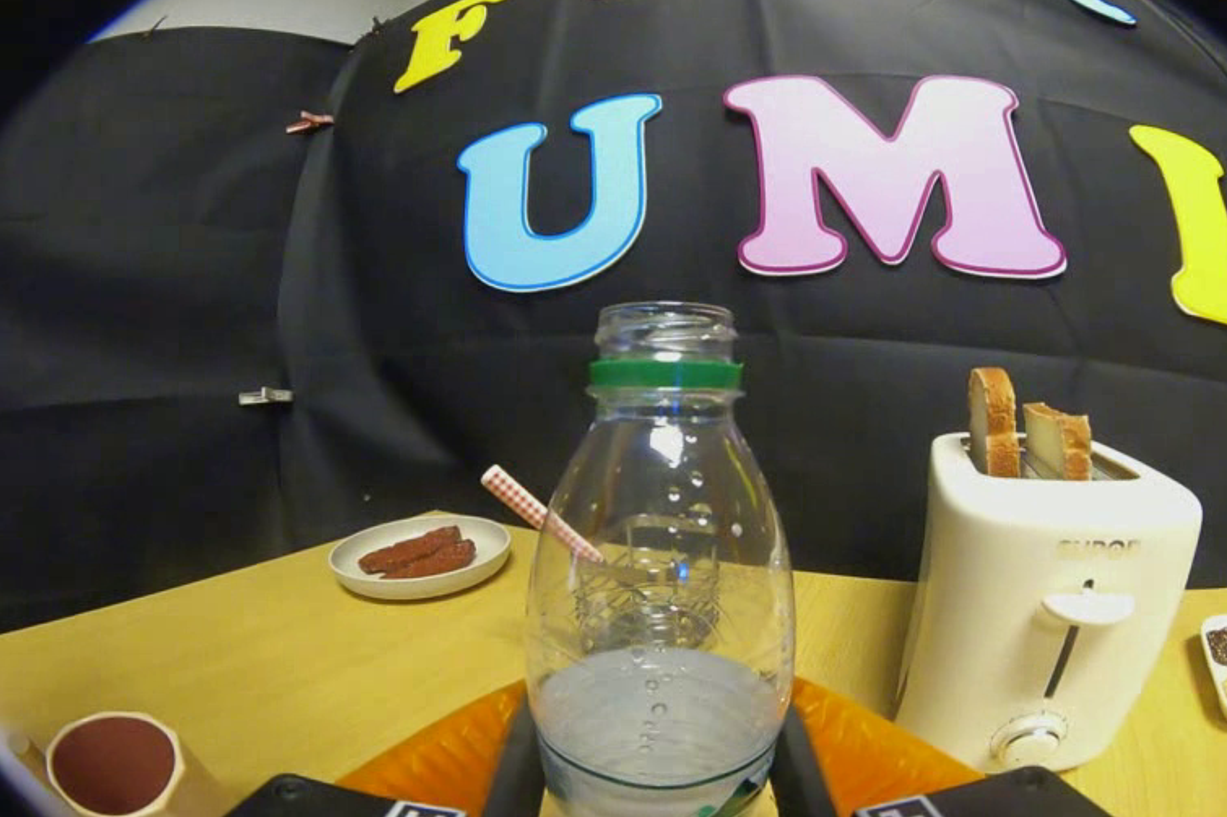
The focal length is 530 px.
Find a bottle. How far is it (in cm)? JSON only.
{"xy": [657, 631], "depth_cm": 9.5}
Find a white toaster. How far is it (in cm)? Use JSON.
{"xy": [1055, 554], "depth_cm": 15.2}
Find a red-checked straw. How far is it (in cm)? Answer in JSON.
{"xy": [585, 549], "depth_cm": 9.8}
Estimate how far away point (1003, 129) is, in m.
0.348
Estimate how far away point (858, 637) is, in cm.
35.8
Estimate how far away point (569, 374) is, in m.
0.640
